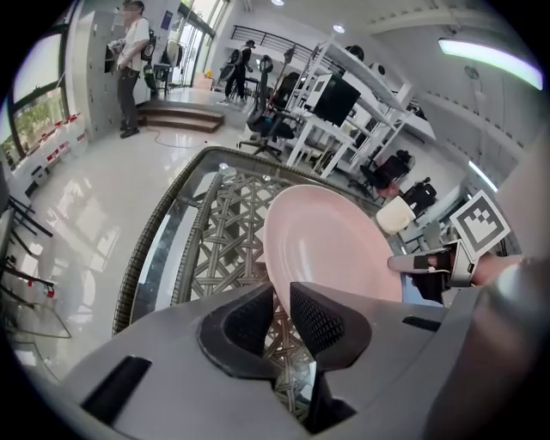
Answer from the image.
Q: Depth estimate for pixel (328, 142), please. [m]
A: 1.73 m
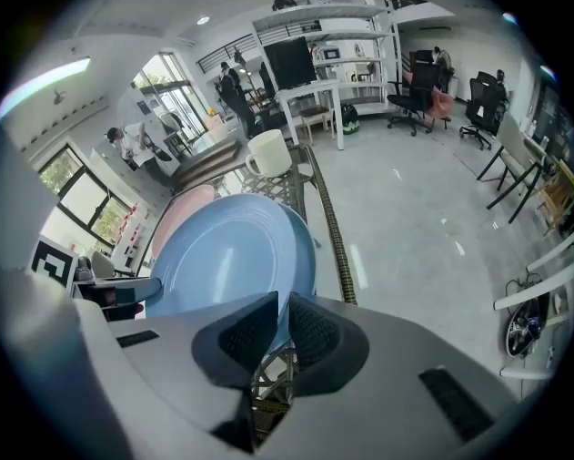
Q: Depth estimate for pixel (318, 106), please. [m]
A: 1.41 m
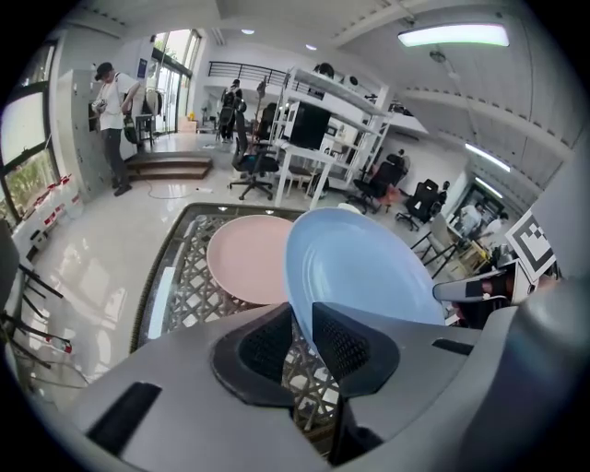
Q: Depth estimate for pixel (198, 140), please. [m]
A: 2.73 m
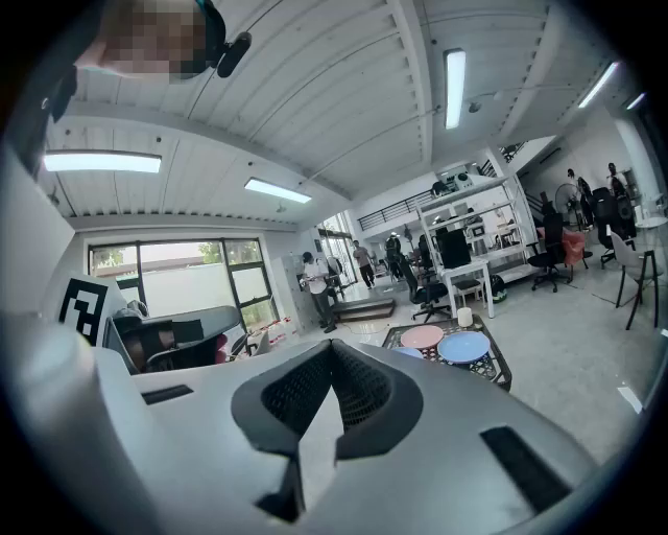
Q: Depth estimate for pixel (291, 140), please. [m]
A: 1.61 m
